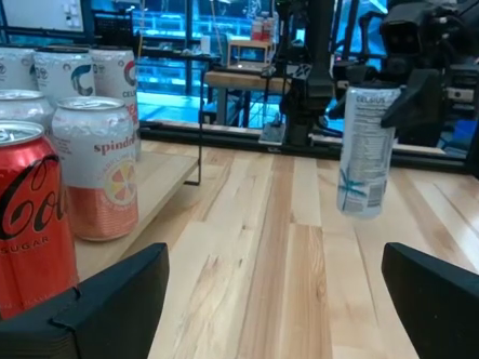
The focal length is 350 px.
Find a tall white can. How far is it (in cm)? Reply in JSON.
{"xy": [367, 141], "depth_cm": 38.1}
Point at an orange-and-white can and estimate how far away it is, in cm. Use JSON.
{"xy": [93, 134], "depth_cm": 28.0}
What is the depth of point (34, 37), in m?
4.072
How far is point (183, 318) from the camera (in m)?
0.310
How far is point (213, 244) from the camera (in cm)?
41.9
